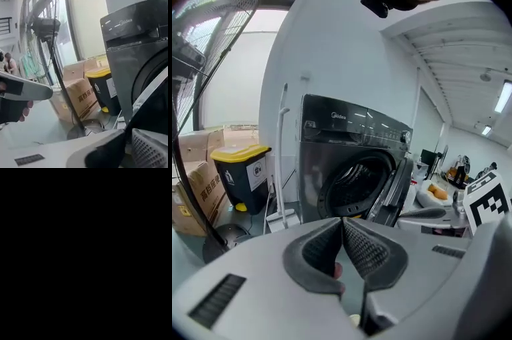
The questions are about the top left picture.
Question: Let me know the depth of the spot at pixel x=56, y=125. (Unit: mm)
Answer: Approximately 1466 millimetres

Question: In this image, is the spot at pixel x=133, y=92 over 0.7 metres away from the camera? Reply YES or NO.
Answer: NO

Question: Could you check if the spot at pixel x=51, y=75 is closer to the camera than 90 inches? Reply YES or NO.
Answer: NO

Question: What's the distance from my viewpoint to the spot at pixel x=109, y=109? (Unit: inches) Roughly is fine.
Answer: Approximately 44 inches

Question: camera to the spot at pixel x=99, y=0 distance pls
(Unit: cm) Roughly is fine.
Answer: Approximately 124 centimetres

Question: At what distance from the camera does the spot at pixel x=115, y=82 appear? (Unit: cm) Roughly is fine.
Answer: Approximately 37 centimetres

